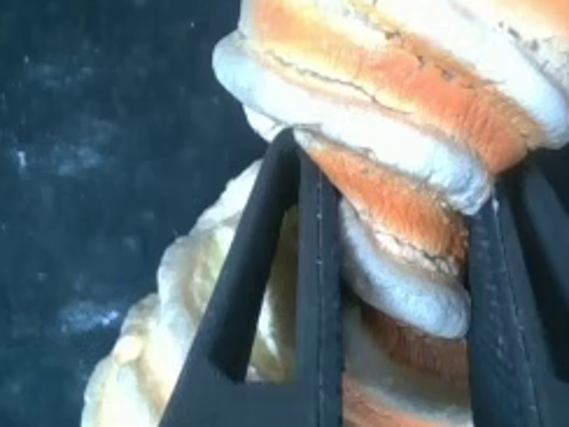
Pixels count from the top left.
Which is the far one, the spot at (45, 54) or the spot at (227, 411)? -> the spot at (45, 54)
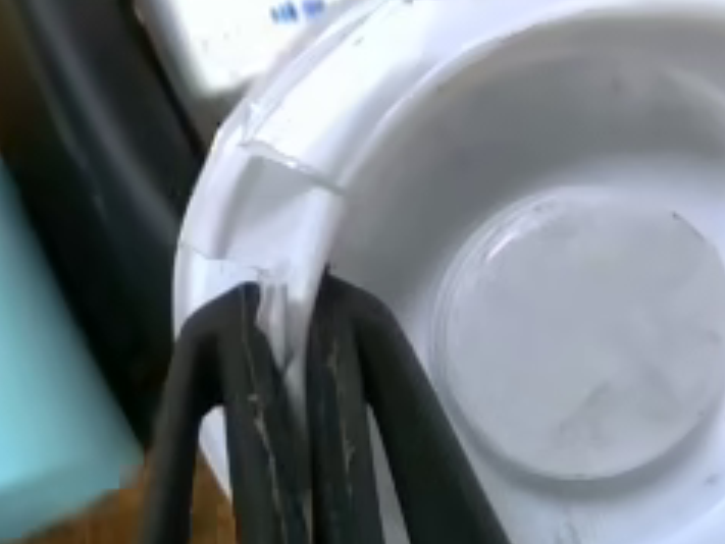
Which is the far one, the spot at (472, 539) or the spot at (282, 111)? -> the spot at (282, 111)
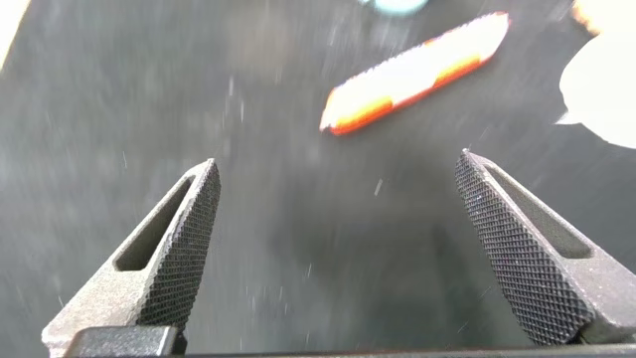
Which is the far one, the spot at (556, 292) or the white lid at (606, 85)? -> the white lid at (606, 85)
